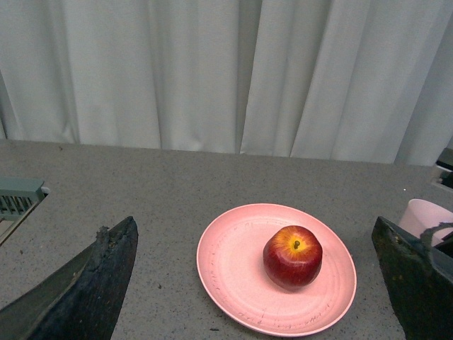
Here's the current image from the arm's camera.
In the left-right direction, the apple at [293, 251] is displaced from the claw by 7.7 centimeters to the right.
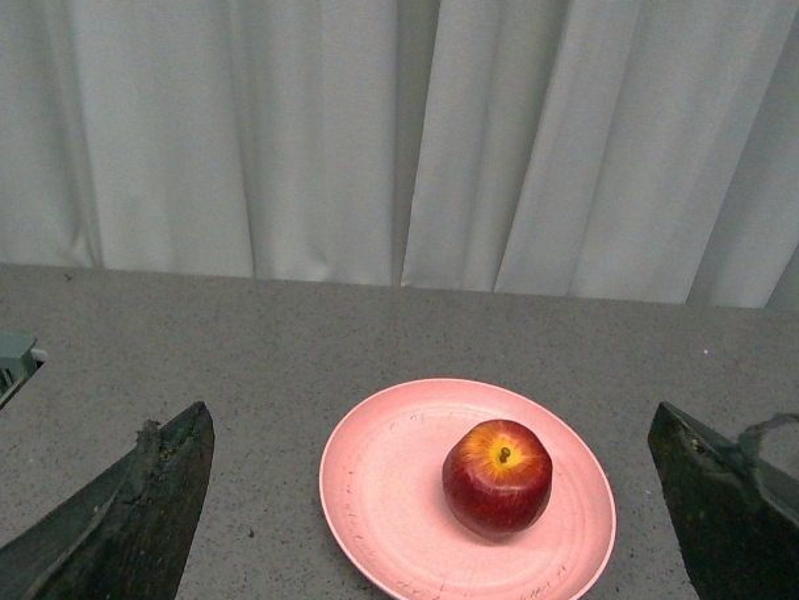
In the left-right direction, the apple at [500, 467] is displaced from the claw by 7.5 centimeters to the right.
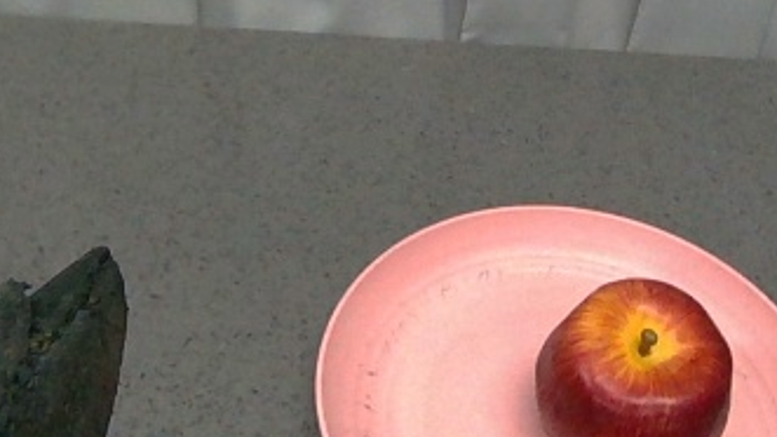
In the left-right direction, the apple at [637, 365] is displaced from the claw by 7.5 centimeters to the right.
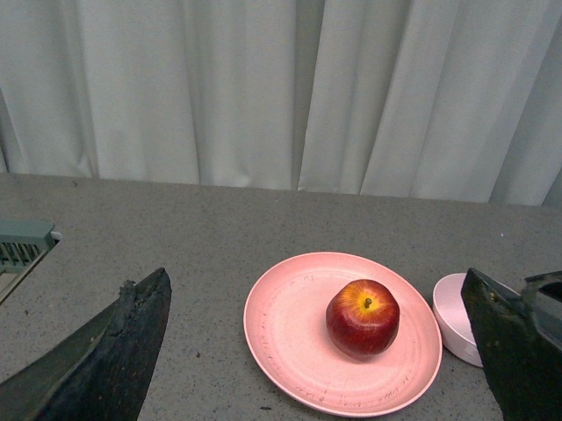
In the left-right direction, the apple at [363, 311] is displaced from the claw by 7.7 centimeters to the right.
